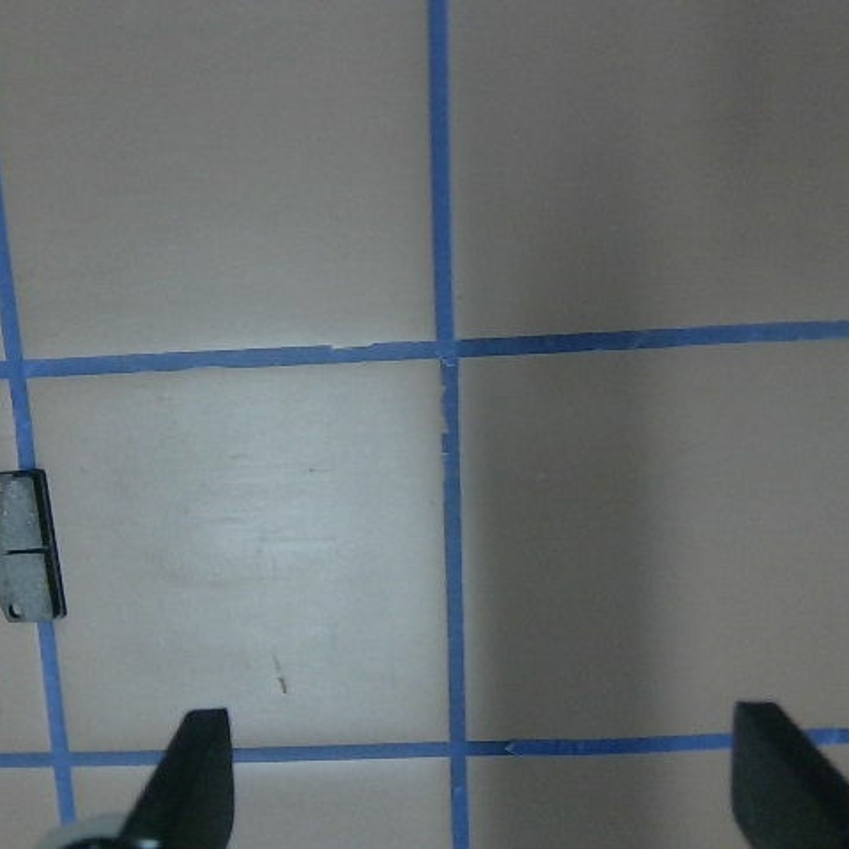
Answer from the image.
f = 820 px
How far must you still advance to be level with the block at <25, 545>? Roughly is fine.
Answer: 12 inches
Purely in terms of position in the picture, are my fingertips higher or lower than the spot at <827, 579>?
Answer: Lower
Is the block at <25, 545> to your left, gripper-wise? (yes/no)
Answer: Yes
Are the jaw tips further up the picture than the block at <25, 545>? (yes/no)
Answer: No
